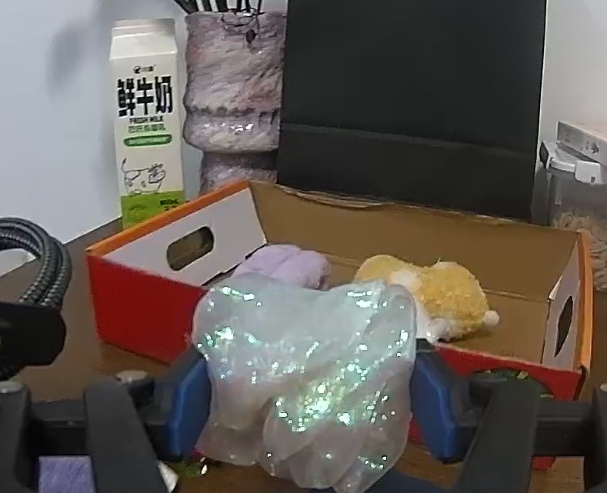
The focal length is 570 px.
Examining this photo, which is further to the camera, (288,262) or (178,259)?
(178,259)

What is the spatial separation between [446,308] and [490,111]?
0.633 feet

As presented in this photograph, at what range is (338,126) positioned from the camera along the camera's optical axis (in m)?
0.536

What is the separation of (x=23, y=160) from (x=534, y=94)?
0.792 m

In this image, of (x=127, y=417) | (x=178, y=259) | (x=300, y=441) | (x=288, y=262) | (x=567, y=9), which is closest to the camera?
(x=127, y=417)

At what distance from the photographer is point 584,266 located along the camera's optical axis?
36.7 cm

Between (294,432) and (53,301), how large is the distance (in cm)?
9.9

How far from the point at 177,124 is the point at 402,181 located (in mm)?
237

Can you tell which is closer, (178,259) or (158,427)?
(158,427)

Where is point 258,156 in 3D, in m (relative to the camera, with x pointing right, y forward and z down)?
(-0.047, 0.584, -0.092)

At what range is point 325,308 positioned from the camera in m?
0.133

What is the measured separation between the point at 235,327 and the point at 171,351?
0.252 metres

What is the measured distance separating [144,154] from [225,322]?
0.479 meters

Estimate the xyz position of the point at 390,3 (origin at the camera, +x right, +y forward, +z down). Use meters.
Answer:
(0.079, 0.481, -0.219)

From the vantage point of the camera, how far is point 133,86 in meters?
0.546

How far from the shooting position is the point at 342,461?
122mm

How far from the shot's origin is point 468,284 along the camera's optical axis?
15.61 inches

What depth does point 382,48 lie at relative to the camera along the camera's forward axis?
497mm

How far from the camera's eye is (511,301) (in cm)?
46.9

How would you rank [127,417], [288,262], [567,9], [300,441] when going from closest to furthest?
[127,417]
[300,441]
[288,262]
[567,9]

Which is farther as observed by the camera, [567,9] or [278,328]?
[567,9]

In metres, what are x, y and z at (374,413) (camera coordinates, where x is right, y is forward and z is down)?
(0.015, 0.120, 0.036)

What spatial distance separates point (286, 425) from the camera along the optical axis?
119mm
